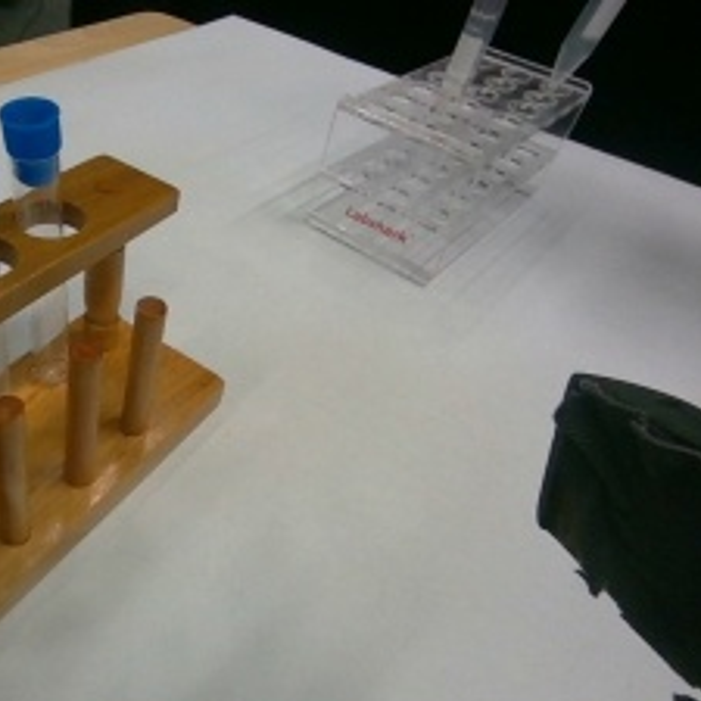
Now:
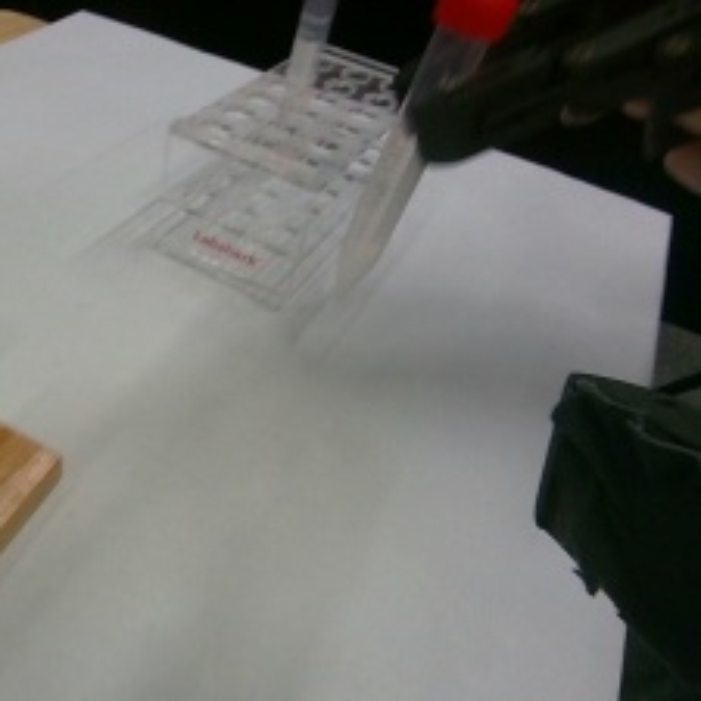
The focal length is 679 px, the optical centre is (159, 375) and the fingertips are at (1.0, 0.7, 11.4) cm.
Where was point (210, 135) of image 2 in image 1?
[378, 114]
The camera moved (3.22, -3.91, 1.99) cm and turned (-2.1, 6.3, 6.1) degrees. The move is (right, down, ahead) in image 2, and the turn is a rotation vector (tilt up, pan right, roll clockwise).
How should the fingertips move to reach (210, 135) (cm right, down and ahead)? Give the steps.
In image 1: (378, 114)
Lens distortion: small
With the camera's turn undone = (378, 114) rotated by (2.1, -6.3, -6.1) degrees = (271, 75)
Shift in x = 271 - 210 = 61 px
Pixels from centre = 271 - 159 = 112 px
Depth = (focal length · move right - pixels from centre · move ahead) / shift = (679 · 3.22 - 112 · 1.99) / 61 = (2186.38 - 222.88) / 61 = 1963.5 / 61 = 32.2 cm
Right of the camera = (x - centre x) · depth / focal length = (210 - 159) · 32.2 / 679 = 2.4 cm
Down from the camera = (y - centre y) · depth / focal length = (135 - 375) · 32.2 / 679 = -11.4 cm
Offset = (right, down, depth) - fingertips = (2.4, -11.4, 32.2) - (1.0, 0.7, 11.4) = (1.4, -12.1, 20.8) cm
Between the fingers? no
